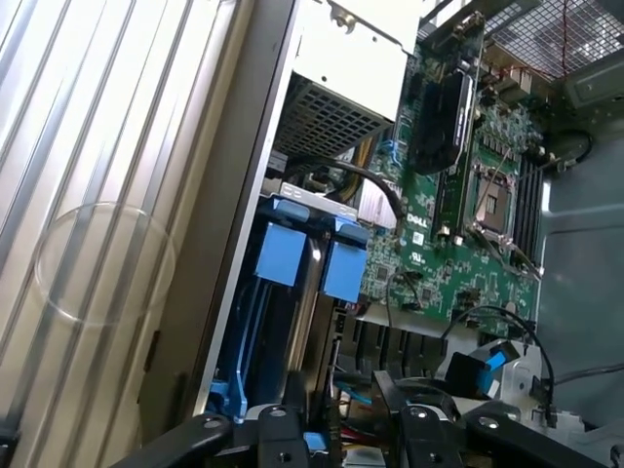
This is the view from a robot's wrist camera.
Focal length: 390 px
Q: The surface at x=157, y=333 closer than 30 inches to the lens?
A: Yes
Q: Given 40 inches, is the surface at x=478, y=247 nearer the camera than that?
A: Yes
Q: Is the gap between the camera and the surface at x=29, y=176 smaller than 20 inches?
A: Yes
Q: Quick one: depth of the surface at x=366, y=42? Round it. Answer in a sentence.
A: In this image, the depth of the surface at x=366, y=42 is roughly 8 inches.
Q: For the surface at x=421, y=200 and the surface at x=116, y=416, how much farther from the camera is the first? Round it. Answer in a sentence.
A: The camera's distance to the surface at x=421, y=200 is greater than its distance to the surface at x=116, y=416 by 5 inches.
